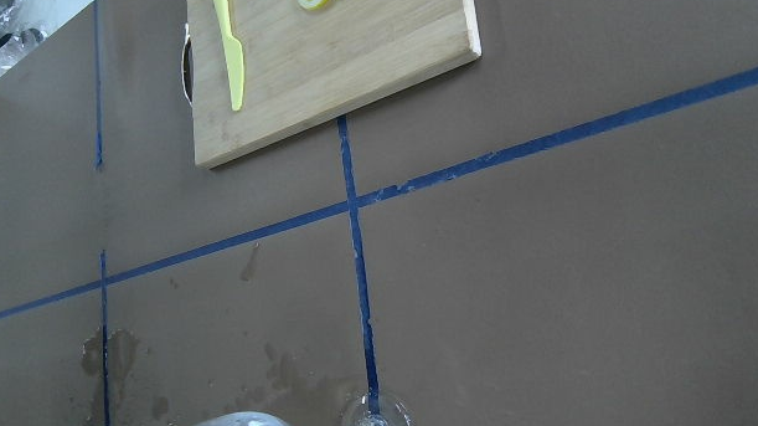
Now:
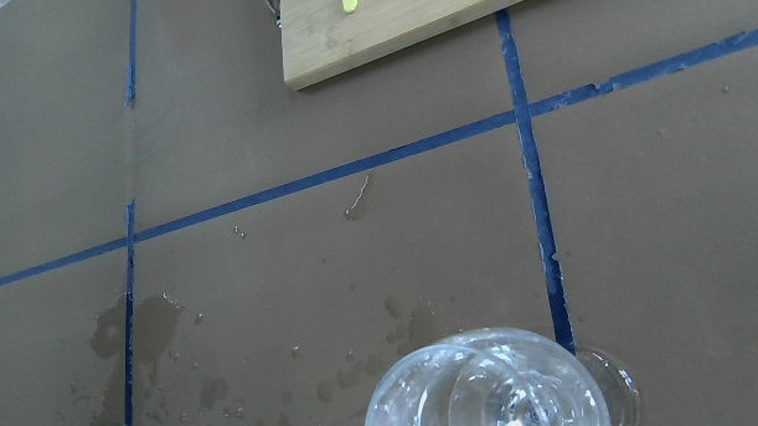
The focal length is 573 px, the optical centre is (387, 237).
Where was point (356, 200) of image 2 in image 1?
[247, 264]
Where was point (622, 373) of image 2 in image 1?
[406, 413]
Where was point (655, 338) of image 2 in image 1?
[427, 389]
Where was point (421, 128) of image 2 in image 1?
[288, 209]
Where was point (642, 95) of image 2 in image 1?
[427, 197]
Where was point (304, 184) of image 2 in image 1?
[214, 248]
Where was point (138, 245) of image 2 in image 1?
[108, 287]
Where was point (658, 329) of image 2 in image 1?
[429, 382]
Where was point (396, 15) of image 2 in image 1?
[267, 117]
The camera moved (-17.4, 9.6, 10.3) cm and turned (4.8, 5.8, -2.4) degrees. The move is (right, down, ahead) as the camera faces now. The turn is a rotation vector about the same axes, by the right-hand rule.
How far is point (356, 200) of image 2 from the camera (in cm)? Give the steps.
In image 1: (247, 264)
Lens distortion: small
Without the rotation = (247, 264) rotated by (-4.8, -5.8, 2.4) degrees = (180, 307)
Parallax in x = 180 − 356 = -176 px
Pixels from centre = 180 − 387 = -207 px
Depth = (focal length × move right − pixels from centre × move ahead) ÷ parallax = (573 × (-17.4) − (-207) × 10.3) ÷ (-176) = (-9970.2 − (-2132.1)) ÷ (-176) = -7838.1 ÷ (-176) = 44.5 cm
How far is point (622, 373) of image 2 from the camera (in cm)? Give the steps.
In image 1: (406, 413)
Lens distortion: small
Without the rotation = (406, 413) rotated by (-4.8, -5.8, 2.4) degrees = (339, 467)
Parallax in x = 339 − 622 = -283 px
Pixels from centre = 339 − 387 = -48 px
Depth = (focal length × move right − pixels from centre × move ahead) ÷ parallax = (573 × (-17.4) − (-48) × 10.3) ÷ (-283) = (-9970.2 − (-494.4)) ÷ (-283) = -9475.8 ÷ (-283) = 33.5 cm
